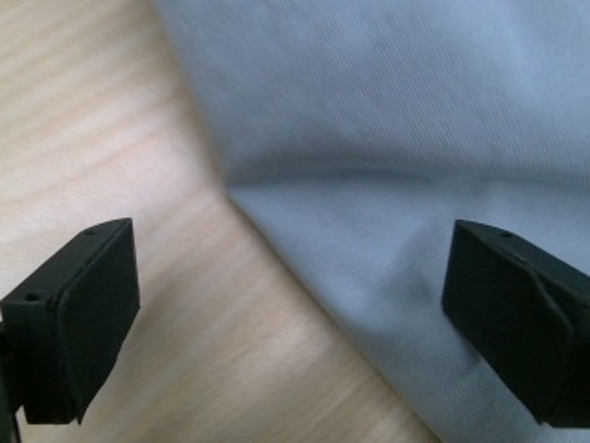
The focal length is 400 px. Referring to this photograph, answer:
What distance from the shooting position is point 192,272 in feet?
0.364

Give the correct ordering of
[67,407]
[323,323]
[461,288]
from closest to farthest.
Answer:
[67,407] < [461,288] < [323,323]

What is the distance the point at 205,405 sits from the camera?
101mm

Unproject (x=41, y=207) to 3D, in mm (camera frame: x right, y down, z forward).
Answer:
(-73, -4, 109)

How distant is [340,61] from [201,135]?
52mm

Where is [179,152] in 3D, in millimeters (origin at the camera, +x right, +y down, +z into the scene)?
(-36, -21, 121)

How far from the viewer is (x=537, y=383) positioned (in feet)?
0.237

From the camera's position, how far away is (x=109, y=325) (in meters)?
0.075

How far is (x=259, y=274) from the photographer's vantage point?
0.374 feet

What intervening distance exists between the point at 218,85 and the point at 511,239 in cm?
7.5

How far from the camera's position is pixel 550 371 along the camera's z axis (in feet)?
0.229

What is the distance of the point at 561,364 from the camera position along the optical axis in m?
0.068

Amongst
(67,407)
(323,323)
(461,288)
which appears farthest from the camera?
(323,323)

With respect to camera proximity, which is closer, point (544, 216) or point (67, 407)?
point (67, 407)

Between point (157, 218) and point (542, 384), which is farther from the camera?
point (157, 218)

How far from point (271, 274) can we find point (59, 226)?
0.062 m

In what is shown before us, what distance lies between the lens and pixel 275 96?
97 mm

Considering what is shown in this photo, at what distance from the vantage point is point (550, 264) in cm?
7.6

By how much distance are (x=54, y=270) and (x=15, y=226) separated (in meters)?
0.056

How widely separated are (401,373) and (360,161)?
5.7 cm

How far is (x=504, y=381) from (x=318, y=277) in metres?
0.049

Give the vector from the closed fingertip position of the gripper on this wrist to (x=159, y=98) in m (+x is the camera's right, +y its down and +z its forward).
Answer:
(-0.042, -0.047, 0.012)

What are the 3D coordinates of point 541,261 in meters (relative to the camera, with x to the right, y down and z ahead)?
(0.044, 0.007, 0.076)

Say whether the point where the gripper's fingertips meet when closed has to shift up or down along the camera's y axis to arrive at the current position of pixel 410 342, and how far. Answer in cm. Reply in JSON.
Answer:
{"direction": "down", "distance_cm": 2.2}

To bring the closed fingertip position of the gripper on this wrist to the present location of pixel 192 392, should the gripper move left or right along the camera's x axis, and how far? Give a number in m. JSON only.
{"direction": "left", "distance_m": 0.025}

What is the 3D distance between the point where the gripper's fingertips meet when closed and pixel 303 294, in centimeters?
1.4
